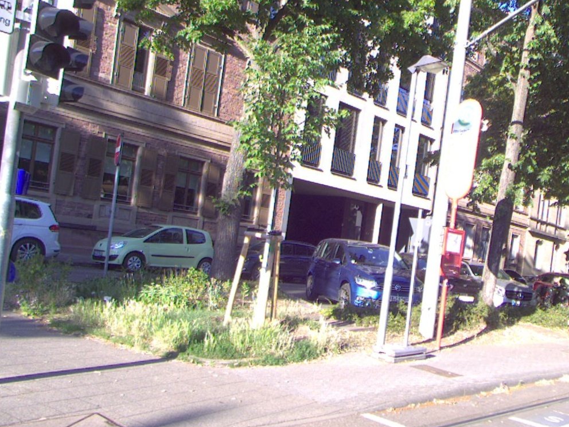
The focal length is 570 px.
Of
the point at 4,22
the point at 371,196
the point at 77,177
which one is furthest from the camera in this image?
the point at 371,196

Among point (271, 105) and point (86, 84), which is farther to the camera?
point (271, 105)

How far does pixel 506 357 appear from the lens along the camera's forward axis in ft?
28.2

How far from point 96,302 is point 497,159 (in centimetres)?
1110

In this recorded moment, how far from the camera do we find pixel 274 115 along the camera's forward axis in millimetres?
8209

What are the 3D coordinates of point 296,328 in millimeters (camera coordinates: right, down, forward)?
(194, 1607, 8188)

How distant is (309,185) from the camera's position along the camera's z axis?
28.4m

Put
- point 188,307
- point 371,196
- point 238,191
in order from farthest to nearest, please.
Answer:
point 371,196
point 238,191
point 188,307

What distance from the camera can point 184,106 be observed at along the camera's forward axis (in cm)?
2173

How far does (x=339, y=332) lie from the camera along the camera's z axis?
28.3 ft

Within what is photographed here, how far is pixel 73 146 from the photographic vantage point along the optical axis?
63.1 feet

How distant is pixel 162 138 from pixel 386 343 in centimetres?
1498

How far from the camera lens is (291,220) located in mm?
34294

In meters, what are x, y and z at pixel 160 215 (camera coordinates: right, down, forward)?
(-4.42, 0.11, 21.37)

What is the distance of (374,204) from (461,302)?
2127 centimetres

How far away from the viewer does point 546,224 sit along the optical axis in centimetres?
4290

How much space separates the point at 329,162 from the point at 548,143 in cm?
1194

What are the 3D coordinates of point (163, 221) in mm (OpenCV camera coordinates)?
(-4330, 326, 21450)

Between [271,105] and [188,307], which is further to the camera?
[188,307]

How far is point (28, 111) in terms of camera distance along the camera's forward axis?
495 centimetres

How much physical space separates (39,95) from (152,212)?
1651cm

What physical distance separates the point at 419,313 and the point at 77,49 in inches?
305

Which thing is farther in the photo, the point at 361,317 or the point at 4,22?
the point at 361,317
